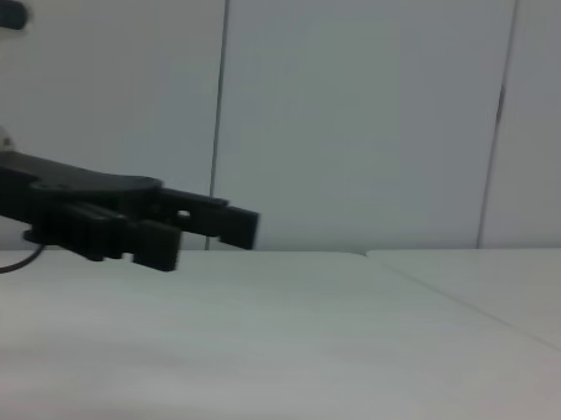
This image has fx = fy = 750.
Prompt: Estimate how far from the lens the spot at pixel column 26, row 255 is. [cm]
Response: 75.1

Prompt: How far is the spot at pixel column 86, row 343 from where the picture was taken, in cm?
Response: 53.8

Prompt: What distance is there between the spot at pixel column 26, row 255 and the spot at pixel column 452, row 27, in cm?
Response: 54.9

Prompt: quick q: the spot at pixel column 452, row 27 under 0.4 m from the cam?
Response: No

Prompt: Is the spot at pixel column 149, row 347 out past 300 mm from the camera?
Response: Yes

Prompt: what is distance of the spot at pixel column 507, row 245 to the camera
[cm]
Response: 103.4

